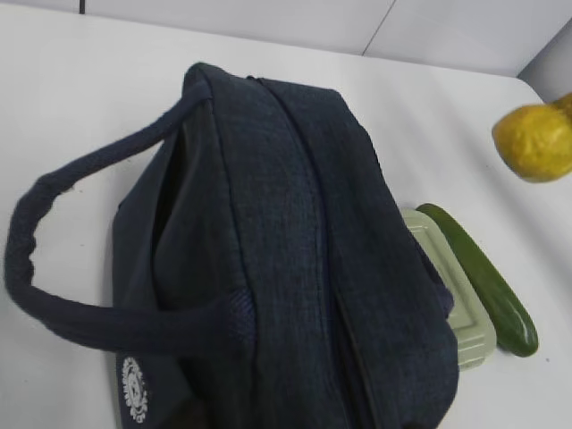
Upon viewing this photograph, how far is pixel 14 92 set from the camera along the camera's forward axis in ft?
1.39

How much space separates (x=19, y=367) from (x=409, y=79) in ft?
1.99

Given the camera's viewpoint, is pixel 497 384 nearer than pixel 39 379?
No

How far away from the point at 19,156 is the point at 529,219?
577mm

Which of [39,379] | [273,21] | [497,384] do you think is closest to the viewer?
[39,379]

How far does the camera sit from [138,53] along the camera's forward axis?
511 mm

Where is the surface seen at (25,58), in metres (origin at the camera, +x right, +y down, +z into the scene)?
(-0.264, -0.144, 0.451)

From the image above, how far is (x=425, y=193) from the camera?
533 mm

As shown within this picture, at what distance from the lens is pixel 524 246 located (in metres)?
0.54

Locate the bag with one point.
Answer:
[295,251]

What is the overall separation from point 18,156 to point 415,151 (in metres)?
0.44

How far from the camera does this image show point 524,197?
1.944 ft

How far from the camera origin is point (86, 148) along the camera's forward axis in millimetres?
408

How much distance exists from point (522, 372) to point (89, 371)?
38.4 cm

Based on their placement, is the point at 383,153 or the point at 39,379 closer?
the point at 39,379

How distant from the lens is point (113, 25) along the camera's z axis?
0.51 meters

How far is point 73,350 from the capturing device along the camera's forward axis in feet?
1.01

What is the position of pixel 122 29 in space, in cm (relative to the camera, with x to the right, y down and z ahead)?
(-19.0, -19.8, 51.8)
